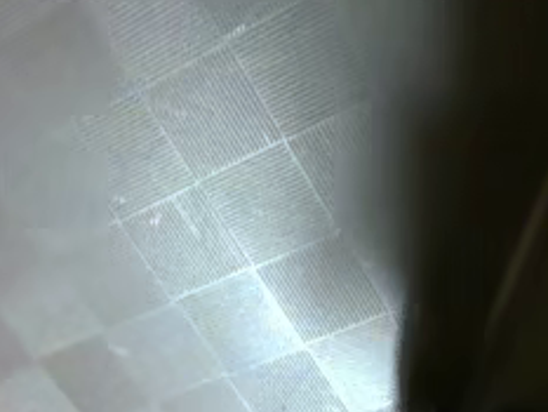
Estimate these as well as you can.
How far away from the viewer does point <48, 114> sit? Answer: Somewhere near 98 millimeters.
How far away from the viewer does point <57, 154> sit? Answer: Somewhere near 100 millimeters.
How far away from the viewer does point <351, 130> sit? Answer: Somewhere near 88 millimeters.
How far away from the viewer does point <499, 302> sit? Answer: Somewhere near 92 millimeters.
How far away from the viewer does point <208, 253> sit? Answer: Somewhere near 100 millimeters.
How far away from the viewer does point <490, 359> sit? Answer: Somewhere near 95 millimeters.
